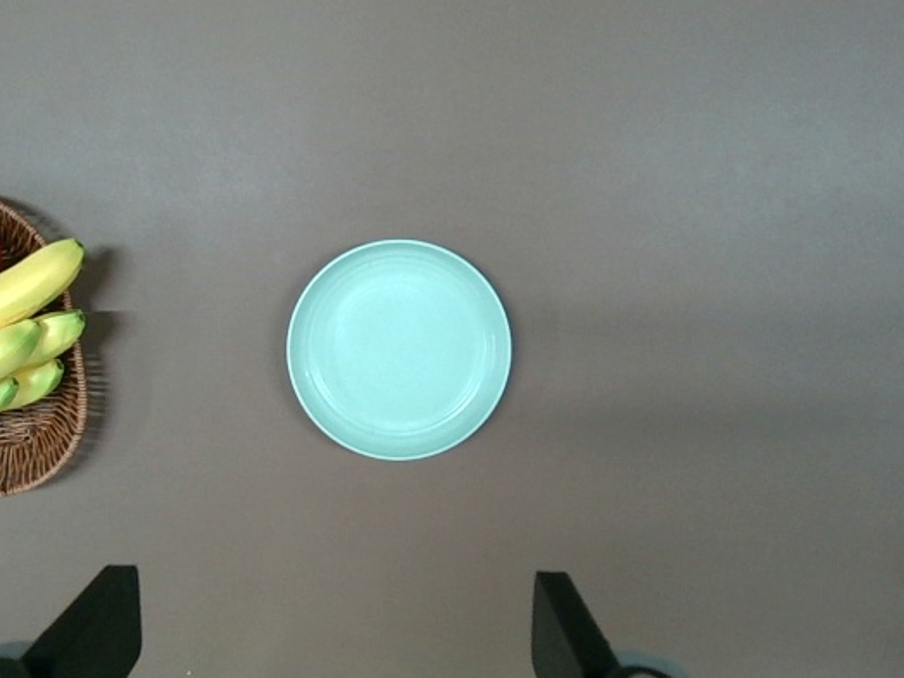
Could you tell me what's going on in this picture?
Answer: A round mint-green plate sits on a plain grey surface, with part of a brown woven basket holding yellow-green bananas at the left edge. Two dark gripper jaws poke in from the bottom of the view.
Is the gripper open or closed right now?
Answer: The gripper is open, with its two dark jaws spread well apart.
I need the width of the mint-green plate seen at x=399, y=347. Use cm. Digits only.
Answer: 20.0
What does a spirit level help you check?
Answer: Whether a surface is level or plumb
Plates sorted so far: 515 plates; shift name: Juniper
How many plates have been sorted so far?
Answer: So far, 515 plates have been sorted.
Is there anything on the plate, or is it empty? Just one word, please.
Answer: Empty
